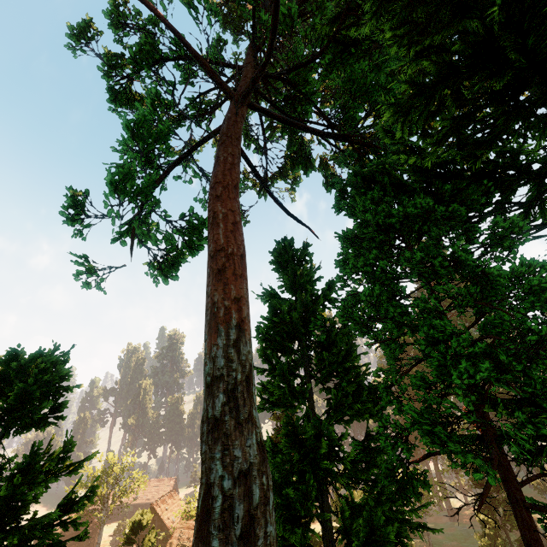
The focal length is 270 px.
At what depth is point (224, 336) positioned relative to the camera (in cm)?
625

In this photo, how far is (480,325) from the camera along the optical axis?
974cm

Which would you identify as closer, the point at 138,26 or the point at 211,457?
the point at 211,457

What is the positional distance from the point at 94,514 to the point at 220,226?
6544 centimetres

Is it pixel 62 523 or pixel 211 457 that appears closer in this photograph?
pixel 211 457

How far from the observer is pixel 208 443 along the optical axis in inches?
194

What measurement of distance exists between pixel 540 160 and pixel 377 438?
484 inches

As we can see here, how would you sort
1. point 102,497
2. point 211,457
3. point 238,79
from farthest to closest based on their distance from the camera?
point 102,497 → point 238,79 → point 211,457

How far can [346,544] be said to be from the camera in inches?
314

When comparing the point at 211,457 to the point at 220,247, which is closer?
the point at 211,457

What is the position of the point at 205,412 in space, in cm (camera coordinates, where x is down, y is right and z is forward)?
(271, -133, 534)

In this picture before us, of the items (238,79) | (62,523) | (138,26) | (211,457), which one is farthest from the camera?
(238,79)

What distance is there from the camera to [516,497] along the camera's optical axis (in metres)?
9.72

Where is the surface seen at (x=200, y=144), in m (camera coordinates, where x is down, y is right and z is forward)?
(-7.04, -4.00, 14.96)

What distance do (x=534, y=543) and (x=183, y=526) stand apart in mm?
51986

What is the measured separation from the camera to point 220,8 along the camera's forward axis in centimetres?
2617

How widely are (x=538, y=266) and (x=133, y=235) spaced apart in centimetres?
1743

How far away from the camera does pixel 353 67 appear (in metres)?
16.6

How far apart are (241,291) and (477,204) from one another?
11016mm

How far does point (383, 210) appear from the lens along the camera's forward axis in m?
13.5

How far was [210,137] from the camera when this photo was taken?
14.4m

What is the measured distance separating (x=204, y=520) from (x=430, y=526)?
70.5 metres

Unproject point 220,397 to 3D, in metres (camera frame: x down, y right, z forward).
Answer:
(2.43, -1.04, 5.35)
